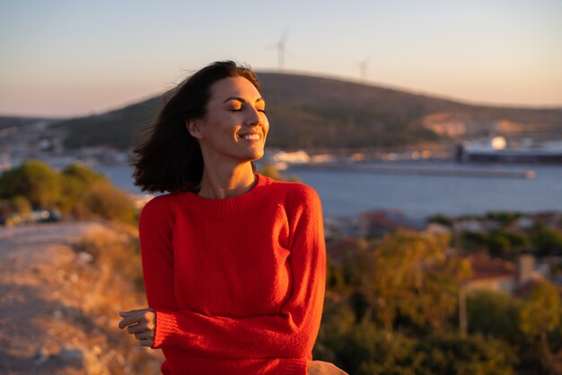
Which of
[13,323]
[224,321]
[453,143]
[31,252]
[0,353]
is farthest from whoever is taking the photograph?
[453,143]

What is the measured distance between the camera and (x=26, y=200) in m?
13.4

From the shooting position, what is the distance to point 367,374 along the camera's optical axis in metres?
5.76

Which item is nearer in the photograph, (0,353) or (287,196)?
(287,196)

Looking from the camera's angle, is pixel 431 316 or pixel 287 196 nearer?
pixel 287 196

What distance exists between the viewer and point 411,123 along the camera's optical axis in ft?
254

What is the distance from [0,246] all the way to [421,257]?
22.1 ft

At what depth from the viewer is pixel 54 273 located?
18.0 feet

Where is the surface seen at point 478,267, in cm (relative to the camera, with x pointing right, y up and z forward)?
(517, -210, 1588)

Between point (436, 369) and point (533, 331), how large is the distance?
3.70 meters

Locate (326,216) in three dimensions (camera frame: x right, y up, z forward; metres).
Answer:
(2.71, -1.72, 36.16)

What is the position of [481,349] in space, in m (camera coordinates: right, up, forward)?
(2.25, -1.82, 6.80)

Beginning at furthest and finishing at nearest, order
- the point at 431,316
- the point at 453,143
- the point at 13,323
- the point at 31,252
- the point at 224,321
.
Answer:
the point at 453,143, the point at 431,316, the point at 31,252, the point at 13,323, the point at 224,321

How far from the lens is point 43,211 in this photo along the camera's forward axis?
13242 millimetres

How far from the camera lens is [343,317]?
8.27 m

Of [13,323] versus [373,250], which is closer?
[13,323]

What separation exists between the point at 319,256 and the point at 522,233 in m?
25.8

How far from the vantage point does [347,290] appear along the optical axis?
36.4 feet

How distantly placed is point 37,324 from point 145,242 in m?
2.86

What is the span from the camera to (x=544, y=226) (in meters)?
26.3

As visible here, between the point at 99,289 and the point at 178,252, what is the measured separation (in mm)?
4308

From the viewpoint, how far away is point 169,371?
133cm

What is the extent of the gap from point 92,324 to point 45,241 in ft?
11.4
